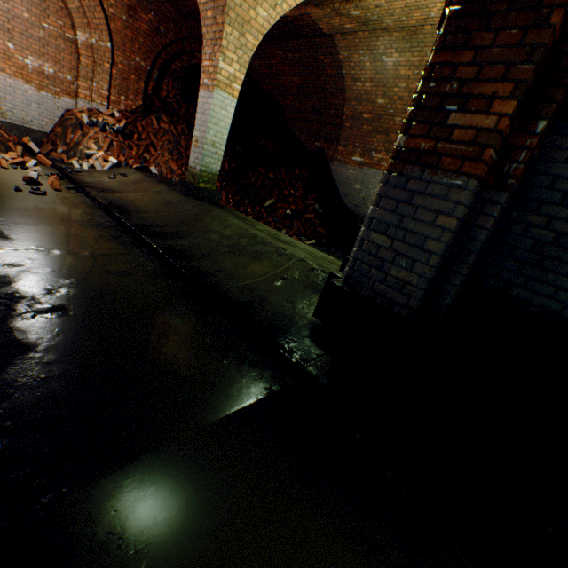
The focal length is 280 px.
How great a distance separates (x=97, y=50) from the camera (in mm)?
7281

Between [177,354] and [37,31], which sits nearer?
[177,354]

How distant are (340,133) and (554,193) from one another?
7.68 m

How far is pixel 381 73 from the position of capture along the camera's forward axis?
7039 millimetres

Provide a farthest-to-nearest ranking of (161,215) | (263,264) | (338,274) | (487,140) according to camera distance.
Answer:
(161,215)
(263,264)
(338,274)
(487,140)

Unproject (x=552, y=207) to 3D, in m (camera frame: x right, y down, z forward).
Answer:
(2.02, -0.58, 2.14)

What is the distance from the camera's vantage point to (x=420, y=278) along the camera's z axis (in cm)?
217

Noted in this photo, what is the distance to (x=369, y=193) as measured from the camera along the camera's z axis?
8297mm

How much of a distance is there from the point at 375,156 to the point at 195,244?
6.50 meters

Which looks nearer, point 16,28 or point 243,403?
point 243,403

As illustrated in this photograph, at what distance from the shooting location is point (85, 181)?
18.3ft

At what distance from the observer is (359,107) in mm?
8000

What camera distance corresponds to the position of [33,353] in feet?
5.22

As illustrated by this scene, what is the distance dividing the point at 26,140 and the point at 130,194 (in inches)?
159

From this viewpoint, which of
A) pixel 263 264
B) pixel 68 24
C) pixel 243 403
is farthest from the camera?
pixel 68 24

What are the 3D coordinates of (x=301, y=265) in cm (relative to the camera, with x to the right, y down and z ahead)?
(21, -22, 343)

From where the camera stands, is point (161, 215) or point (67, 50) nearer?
point (161, 215)

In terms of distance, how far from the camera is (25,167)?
5543 millimetres

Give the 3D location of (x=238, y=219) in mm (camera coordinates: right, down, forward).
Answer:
(-760, -1070, 4723)

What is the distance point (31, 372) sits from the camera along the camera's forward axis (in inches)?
58.2

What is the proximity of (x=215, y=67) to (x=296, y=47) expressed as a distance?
184 inches

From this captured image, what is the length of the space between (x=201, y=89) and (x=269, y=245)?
340cm

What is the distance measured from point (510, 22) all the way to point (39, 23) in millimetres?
9880
